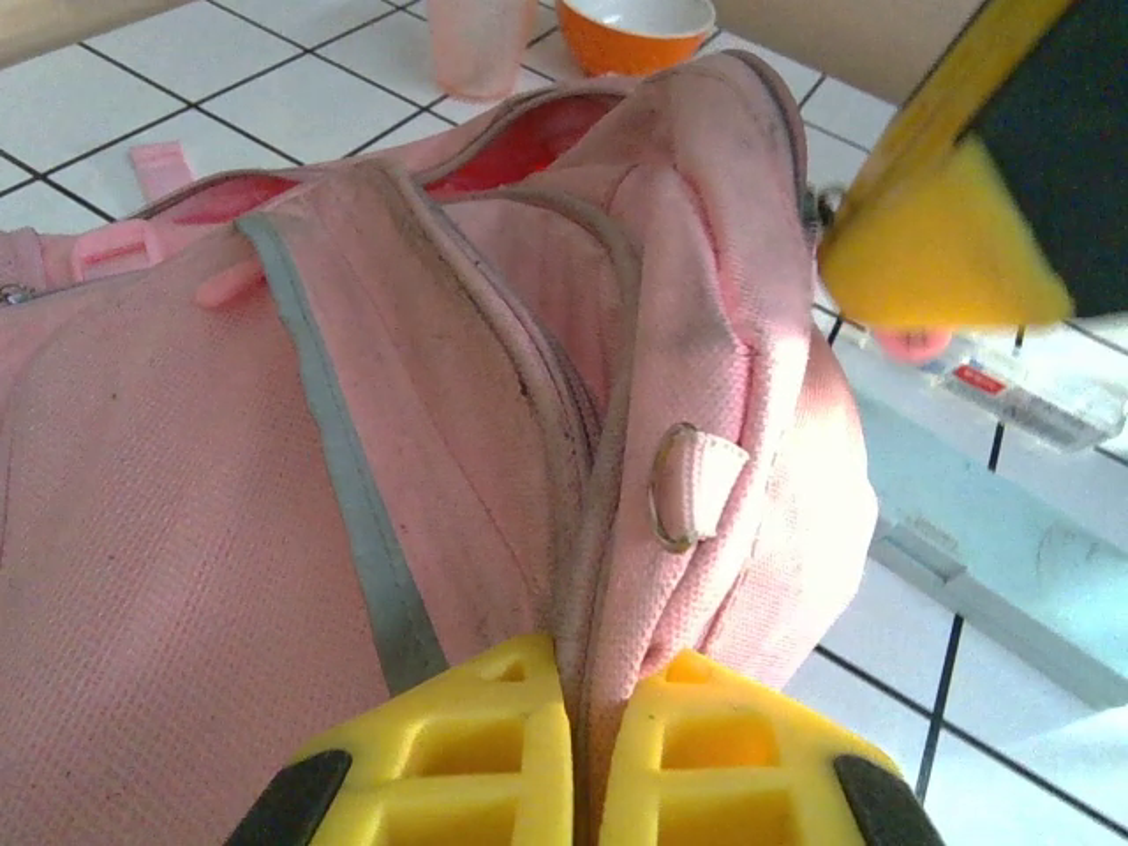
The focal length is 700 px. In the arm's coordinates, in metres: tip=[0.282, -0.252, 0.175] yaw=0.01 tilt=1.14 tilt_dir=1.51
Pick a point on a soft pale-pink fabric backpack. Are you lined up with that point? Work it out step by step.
Soft pale-pink fabric backpack: at (582, 316)
Where the gripper would land if lowered straight down: (571, 680)
Error right in the picture ≈ 0.002 m
Error up in the picture ≈ 0.065 m
Picture right, in the arm's axes = (cos(yaw), sin(yaw)) = (cos(0.01), sin(0.01)) = (1.000, 0.010)
Picture up, in the arm's axes = (-sin(yaw), cos(yaw)) = (-0.010, 1.000)
Move = error right × picture right + error up × picture up = 0.002 × (1.000, 0.010) + 0.065 × (-0.010, 1.000) = (0.001, 0.065) m
Target = tip + move = (0.282, -0.252) + (0.001, 0.065) = (0.283, -0.187) m
Length of the move = √(0.001² + 0.065²) = 0.065 m
Lined up (within 0.02 m)? 0.065 ≥ 0.02, so no
